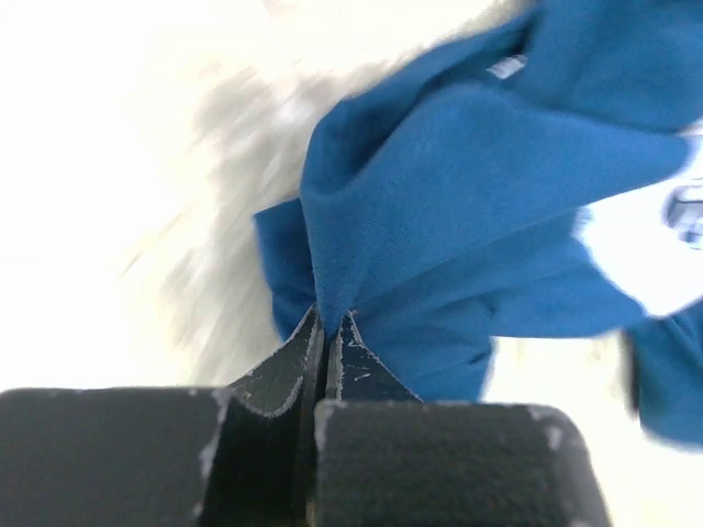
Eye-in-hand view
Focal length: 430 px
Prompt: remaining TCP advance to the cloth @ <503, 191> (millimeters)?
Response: 44 millimeters in the pointing direction.

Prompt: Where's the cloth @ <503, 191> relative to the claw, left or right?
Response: I'm going with right.

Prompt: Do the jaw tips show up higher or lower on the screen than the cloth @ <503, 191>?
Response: The jaw tips are lower in the photo.

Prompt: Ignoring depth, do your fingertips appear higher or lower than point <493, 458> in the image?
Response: The fingertips are higher in the image.

